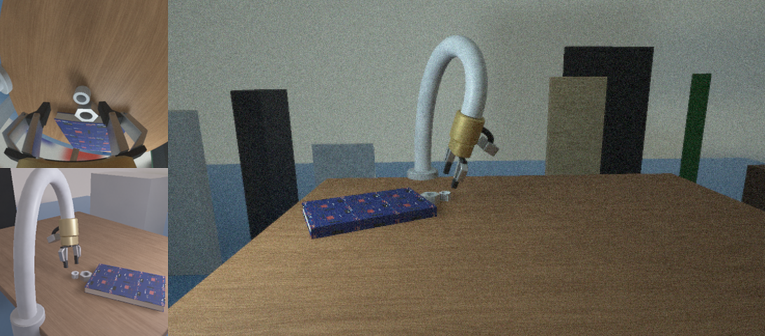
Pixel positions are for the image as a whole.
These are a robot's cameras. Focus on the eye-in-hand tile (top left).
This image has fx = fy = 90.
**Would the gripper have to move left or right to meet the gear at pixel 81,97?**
right

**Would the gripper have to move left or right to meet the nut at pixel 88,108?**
right

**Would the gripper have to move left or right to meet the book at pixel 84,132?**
right

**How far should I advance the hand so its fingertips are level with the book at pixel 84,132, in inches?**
around 1.9in

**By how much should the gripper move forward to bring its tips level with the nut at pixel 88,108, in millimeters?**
around 28mm

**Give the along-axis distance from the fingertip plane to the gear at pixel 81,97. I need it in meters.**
around 0.041m

